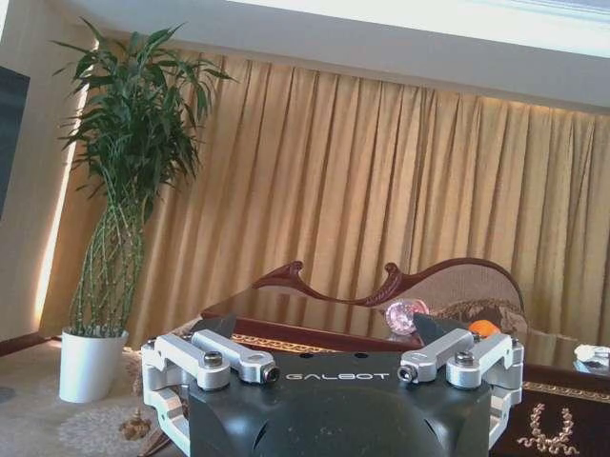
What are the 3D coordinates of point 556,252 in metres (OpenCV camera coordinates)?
(1.856, 0.145, 2.763)

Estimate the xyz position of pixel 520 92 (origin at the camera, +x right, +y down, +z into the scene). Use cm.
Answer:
(149.4, -98.0, 258.8)

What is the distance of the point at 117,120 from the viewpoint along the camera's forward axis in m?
1.979

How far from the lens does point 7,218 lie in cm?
228.8

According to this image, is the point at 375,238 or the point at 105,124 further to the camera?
the point at 375,238

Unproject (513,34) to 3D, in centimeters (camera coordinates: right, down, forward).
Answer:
(113.4, -109.0, 203.6)

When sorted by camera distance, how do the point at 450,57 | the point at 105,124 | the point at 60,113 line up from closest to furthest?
the point at 105,124, the point at 450,57, the point at 60,113

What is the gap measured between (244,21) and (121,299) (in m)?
1.820

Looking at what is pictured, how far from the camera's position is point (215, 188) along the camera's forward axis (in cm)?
280.4

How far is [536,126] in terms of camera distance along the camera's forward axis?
286.7cm

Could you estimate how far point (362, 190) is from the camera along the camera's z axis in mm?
2795

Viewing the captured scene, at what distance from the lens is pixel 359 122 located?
2.842 meters

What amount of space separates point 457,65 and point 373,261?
1.407 m

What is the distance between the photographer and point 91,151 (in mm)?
1998

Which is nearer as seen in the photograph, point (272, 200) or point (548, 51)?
point (548, 51)

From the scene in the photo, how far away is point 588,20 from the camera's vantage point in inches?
79.80

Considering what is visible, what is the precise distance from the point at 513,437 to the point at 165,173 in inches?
82.52

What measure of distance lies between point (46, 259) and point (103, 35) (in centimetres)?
167.1

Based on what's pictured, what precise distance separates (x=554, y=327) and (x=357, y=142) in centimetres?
194.1

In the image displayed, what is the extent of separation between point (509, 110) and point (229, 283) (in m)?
2.517

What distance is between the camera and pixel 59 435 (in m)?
1.622

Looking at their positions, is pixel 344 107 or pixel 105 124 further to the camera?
pixel 344 107

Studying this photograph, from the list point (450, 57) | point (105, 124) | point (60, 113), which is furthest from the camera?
point (60, 113)
